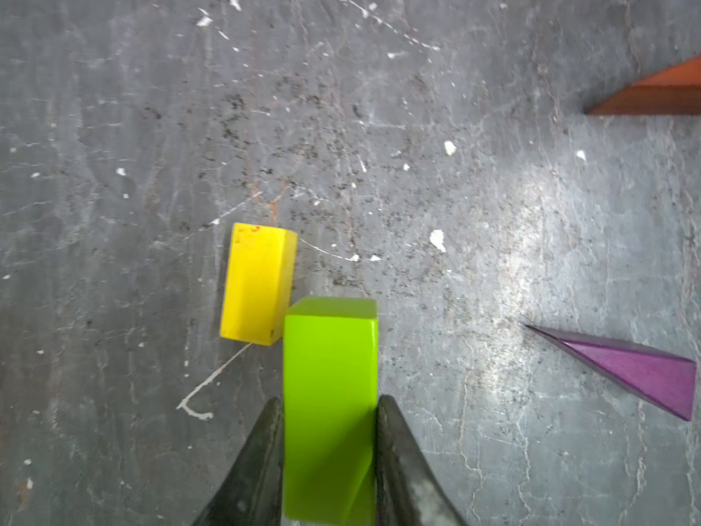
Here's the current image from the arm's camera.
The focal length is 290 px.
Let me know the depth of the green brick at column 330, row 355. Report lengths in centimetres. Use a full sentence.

The green brick at column 330, row 355 lies at roughly 8.4 cm from the camera.

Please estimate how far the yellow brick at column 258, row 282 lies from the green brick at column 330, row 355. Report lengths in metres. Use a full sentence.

The real-world distance between the yellow brick at column 258, row 282 and the green brick at column 330, row 355 is approximately 0.083 m.

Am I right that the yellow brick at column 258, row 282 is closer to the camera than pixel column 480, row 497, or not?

Yes

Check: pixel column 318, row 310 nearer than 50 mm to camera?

No

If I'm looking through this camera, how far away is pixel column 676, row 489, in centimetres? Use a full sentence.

Pixel column 676, row 489 sits 17.2 cm from the camera.

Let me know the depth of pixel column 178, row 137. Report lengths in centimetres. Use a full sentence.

Pixel column 178, row 137 lies at roughly 18.5 cm from the camera.

